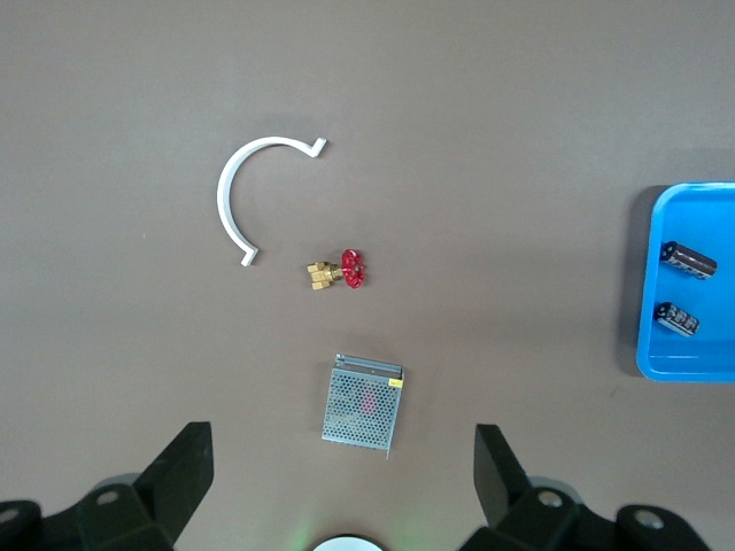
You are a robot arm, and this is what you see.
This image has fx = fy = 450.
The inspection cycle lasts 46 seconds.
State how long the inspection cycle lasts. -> The inspection cycle lasts 46 seconds.
How far is the surface at (542, 56) away from the surface at (714, 522), in inches? -> roughly 28.5 in
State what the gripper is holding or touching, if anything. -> Nothing
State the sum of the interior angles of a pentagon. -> The interior angles of a pentagon add up to 540 degrees.
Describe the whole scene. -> A plain grey surface is seen from above, with a white curved plastic piece, a brass valve with a red handwheel and a perforated metal box lying on it. On the right, a blue tray contains two dark cylindrical parts. The black parts of a gripper are visible along the bottom edge.
Distance between the red-wheeled brass valve at pixel (339, 271) and the white curved plastic clip at pixel (225, 194) please
I need it in inches. -> About 7.2 in, straight-line.
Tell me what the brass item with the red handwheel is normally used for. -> Controlling fluid flow
